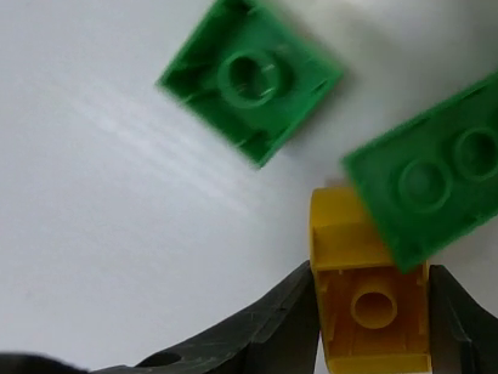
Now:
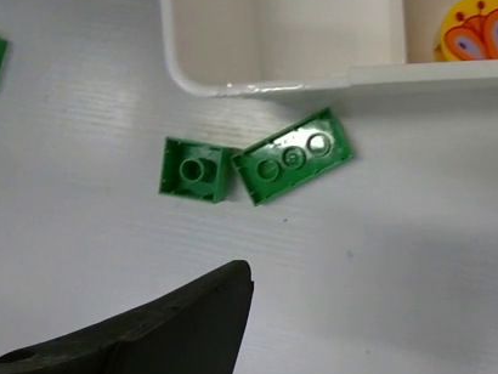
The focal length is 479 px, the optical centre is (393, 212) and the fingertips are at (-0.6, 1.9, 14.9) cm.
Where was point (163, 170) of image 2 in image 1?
[190, 44]
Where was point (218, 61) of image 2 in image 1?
out of view
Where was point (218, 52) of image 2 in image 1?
out of view
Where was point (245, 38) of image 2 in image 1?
out of view
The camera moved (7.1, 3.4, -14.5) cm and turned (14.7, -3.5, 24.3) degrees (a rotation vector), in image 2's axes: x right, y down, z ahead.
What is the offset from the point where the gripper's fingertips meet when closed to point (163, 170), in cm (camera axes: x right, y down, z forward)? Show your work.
Same point in image 1: (190, 44)
Lens distortion: small
With the camera's turn undone = (190, 44) rotated by (-14.7, 3.5, -24.3) degrees = (206, 257)
Parallax in y = 257 − 170 = 87 px
Pixels from centre = 257 − 212 = 45 px
Depth = (focal length × move down − pixels from centre × move ahead) / parallax = (479 × 3.4 − 45 × (-14.5)) / 87 = (1628.6 − (-652.5)) / 87 = 2281.1 / 87 = 26.2 cm
Right of the camera = (x − centre x) × depth / focal length = (163 − 393) × 26.2 / 479 = -12.6 cm
Down from the camera = (y − centre y) × depth / focal length = (170 − 212) × 26.2 / 479 = -2.3 cm
Offset = (right, down, depth) − fingertips = (-12.6, -2.3, 26.2) − (-0.6, 1.9, 14.9) = (-12.0, -4.2, 11.3) cm
Would the fingertips close on that exact spot? no
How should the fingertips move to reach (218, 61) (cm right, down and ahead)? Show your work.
Same point in image 1: out of view, so can't triangulate
Depth by eye ≈ 21.1 cm
Right of the camera = (x − centre x) × depth / focal length = (218 − 393) × 21.1 / 479 = -7.7 cm
Down from the camera = (y − centre y) × depth / focal length = (61 − 212) × 21.1 / 479 = -6.7 cm
Offset = (right, down, depth) − fingertips = (-7.7, -6.7, 21.1) − (-0.6, 1.9, 14.9) = (-7.1, -8.6, 6.2) cm
Would the fingertips close on that exact spot? no
